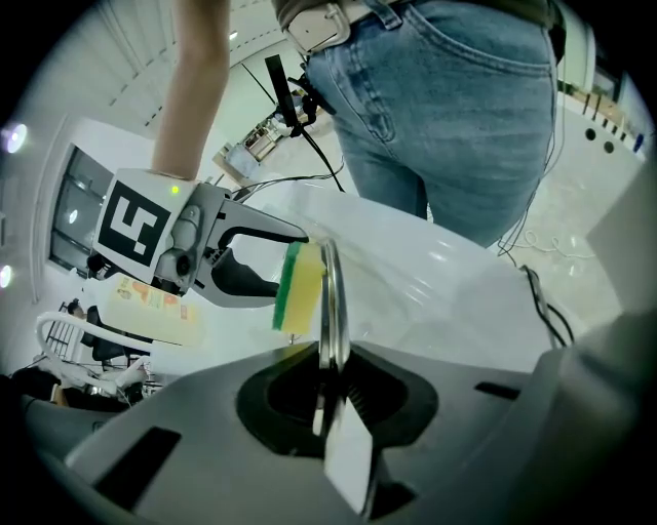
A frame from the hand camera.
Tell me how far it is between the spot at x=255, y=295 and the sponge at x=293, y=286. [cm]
7.6 cm
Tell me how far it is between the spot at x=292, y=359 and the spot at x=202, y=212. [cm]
14.2 cm
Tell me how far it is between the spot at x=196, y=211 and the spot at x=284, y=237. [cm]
8.8 cm
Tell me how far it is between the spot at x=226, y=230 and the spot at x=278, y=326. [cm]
10.5 cm
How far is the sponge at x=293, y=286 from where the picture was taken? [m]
0.120 m
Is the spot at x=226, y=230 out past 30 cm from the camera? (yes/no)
no
